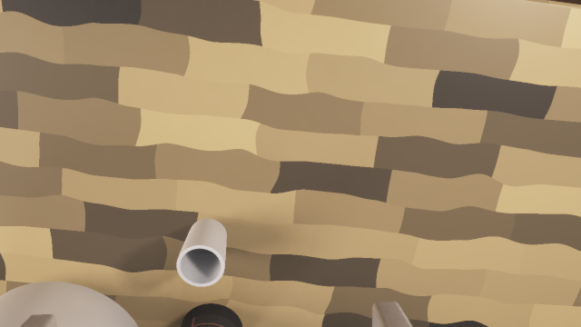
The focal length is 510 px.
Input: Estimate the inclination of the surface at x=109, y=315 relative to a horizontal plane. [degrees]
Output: 84°.
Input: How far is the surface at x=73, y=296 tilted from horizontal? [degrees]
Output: 84°.
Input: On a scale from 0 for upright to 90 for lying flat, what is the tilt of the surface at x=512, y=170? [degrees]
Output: 90°.
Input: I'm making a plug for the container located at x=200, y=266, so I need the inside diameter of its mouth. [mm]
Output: 29 millimeters.
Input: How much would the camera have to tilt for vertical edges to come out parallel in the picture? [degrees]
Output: 70°.
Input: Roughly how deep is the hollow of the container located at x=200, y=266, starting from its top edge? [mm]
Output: 40 millimeters.
